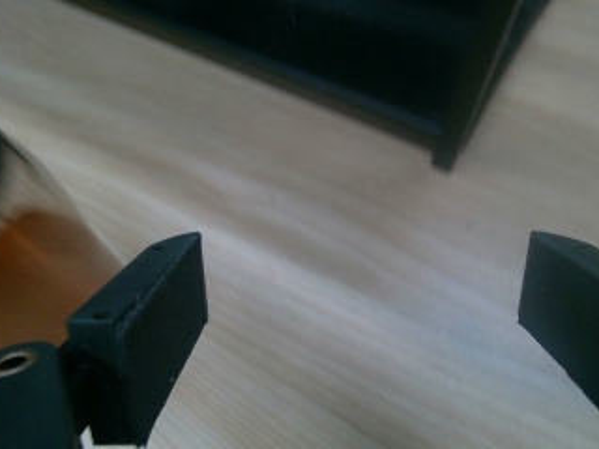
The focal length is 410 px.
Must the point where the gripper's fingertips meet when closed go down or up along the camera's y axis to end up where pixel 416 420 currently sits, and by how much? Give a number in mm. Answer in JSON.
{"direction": "down", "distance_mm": 59}

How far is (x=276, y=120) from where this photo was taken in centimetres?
21.3

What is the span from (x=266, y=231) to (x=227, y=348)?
5.2cm

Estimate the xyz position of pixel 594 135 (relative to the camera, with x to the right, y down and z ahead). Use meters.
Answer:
(0.147, -0.044, 0.193)

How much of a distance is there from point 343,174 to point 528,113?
105 mm

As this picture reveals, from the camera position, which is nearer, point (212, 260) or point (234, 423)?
point (234, 423)

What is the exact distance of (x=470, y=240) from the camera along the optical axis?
0.549 feet

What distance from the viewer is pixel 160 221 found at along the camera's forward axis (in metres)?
0.184

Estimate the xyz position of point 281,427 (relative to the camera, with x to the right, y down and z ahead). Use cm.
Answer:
(-0.6, 6.8, 13.7)

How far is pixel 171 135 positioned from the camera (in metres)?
0.213

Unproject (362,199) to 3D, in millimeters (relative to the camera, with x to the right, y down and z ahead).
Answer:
(28, -11, 182)

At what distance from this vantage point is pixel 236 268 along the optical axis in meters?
0.169

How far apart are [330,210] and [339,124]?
0.174 feet

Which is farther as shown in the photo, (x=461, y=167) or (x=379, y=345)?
(x=461, y=167)

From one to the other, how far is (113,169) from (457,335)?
173 mm

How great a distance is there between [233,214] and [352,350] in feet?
0.259

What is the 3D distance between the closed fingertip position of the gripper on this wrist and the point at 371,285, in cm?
5.4

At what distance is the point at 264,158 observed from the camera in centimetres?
20.0

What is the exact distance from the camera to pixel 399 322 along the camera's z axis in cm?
15.2

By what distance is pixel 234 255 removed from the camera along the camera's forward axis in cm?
17.2

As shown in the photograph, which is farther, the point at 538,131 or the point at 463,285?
the point at 538,131

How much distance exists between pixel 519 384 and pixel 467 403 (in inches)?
0.79

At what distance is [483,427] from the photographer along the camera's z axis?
131 mm

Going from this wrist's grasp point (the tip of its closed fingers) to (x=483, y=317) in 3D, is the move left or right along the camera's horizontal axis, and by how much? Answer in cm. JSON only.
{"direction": "right", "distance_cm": 5.5}

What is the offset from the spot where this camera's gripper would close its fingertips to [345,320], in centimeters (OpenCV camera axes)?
(0.2, 3.0, 4.2)
